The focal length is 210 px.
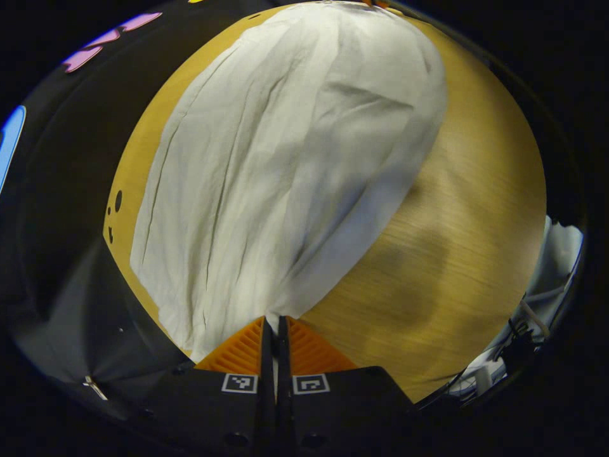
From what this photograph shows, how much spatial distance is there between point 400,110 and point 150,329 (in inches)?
27.43

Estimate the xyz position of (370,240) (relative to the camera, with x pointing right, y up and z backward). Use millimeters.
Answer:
(42, -9, -125)

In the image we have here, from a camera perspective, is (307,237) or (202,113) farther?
(202,113)

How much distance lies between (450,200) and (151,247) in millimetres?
323

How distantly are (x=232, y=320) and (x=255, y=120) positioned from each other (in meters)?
0.204

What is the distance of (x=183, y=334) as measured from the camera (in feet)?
0.552

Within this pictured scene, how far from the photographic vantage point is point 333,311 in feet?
0.421

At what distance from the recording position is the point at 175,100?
0.241 metres

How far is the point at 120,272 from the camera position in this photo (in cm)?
38.9

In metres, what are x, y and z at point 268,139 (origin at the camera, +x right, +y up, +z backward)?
(-0.028, 0.085, -0.155)

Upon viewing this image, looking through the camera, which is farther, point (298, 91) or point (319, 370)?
point (298, 91)

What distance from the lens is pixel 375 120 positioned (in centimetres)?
12.2

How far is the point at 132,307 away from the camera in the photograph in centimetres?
37.1

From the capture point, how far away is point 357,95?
124 millimetres

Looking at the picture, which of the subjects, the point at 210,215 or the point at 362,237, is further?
the point at 210,215

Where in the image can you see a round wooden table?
[464,209]

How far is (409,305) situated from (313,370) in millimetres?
74

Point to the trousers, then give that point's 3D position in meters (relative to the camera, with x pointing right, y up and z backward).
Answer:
(280,171), at (-0.018, 0.050, -0.150)

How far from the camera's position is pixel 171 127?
0.218m
